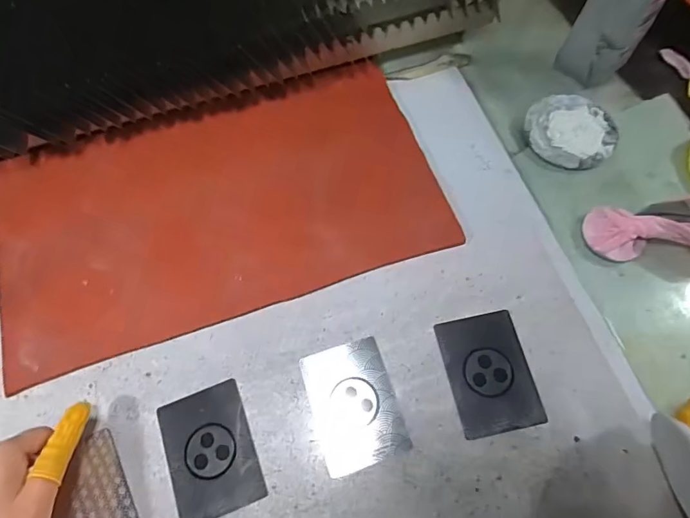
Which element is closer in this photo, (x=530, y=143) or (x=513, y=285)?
(x=513, y=285)

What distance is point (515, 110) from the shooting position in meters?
0.44

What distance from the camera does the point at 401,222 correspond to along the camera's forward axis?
0.39 m

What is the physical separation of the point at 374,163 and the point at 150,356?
254 mm

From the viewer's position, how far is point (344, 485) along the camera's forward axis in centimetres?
31.2

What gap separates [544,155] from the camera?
41.7cm

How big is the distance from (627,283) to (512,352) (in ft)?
0.40

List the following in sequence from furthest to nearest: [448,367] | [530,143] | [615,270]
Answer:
[530,143], [615,270], [448,367]

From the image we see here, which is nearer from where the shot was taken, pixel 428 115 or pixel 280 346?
pixel 280 346

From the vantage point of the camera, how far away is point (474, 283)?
0.37m

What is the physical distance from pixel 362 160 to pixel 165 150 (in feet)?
0.61

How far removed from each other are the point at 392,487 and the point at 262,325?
154 mm

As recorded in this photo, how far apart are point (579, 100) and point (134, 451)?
50.5 centimetres

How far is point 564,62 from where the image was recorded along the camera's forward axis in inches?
17.56

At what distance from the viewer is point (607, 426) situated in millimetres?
321

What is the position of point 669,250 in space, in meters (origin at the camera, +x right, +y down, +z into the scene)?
(0.281, -0.008, 0.383)

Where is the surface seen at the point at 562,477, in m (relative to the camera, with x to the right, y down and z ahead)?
(0.153, 0.153, 0.310)

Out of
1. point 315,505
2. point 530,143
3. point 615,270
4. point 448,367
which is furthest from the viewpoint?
point 530,143

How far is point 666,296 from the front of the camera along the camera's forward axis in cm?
36.4

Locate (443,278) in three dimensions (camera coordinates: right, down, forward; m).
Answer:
(0.083, 0.016, 0.371)

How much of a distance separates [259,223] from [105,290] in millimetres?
140

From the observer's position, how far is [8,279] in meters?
0.38

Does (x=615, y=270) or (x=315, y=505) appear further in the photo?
(x=615, y=270)
